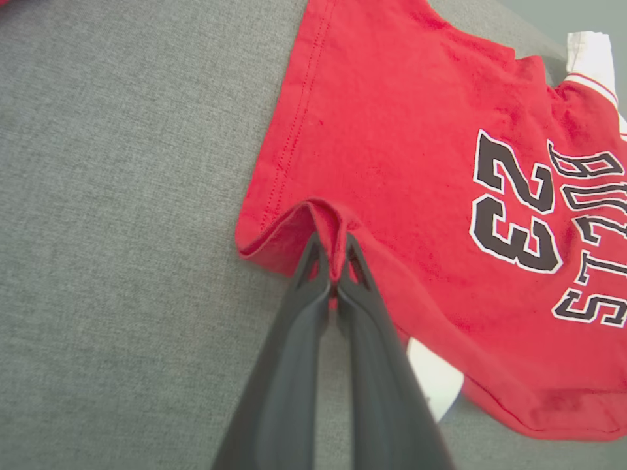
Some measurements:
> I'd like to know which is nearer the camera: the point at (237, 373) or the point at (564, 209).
The point at (237, 373).
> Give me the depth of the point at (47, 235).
~13.5 cm.
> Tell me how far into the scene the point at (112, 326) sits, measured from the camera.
~13.9 cm.
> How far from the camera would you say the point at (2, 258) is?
~12.9 cm.
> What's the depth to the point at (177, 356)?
~14.5 cm.
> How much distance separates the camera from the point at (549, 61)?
~32.0 cm.
